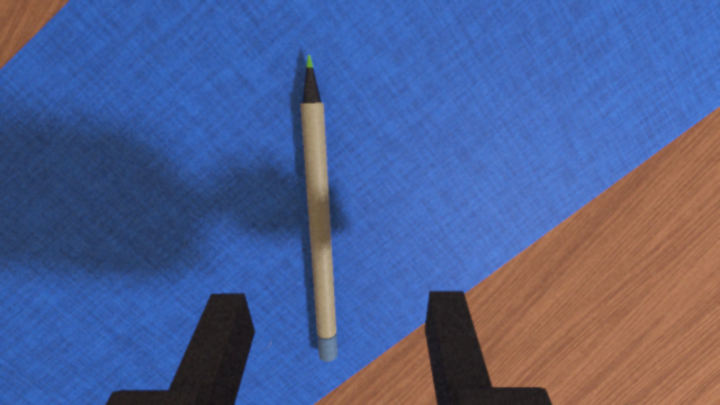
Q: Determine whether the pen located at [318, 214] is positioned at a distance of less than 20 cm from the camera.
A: yes
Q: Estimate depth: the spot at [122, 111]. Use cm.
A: about 15.0 cm
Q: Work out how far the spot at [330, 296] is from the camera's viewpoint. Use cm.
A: about 17.0 cm
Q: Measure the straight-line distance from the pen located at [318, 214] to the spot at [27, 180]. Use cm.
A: about 12.3 cm
